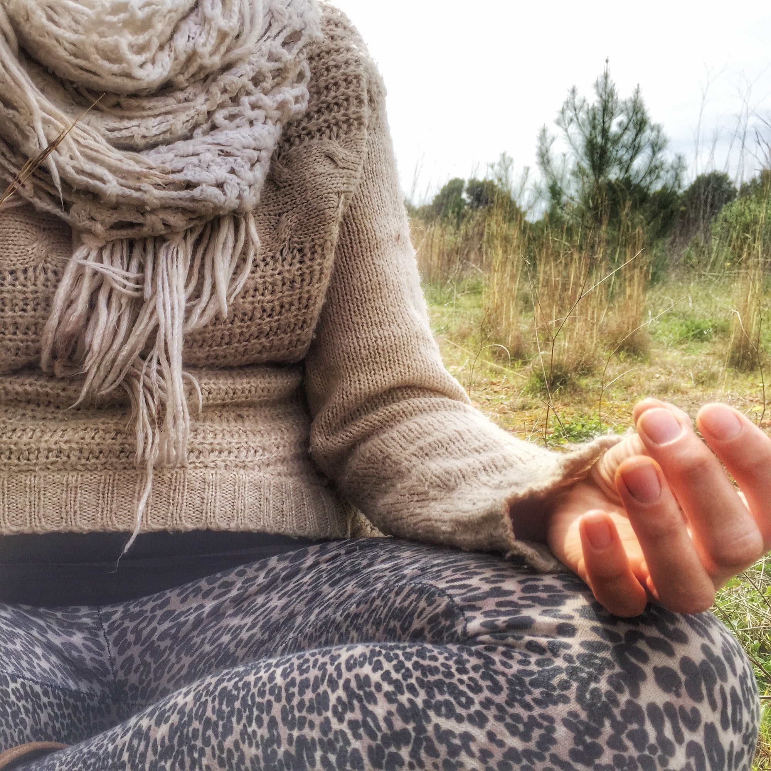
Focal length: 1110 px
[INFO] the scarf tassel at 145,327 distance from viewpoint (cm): 84.4
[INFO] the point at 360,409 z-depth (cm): 92.9
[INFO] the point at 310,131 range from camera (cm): 92.4
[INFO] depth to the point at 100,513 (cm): 87.5
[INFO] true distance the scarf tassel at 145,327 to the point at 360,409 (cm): 19.3
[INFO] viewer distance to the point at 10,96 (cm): 83.1
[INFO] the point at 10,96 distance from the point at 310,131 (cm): 23.7
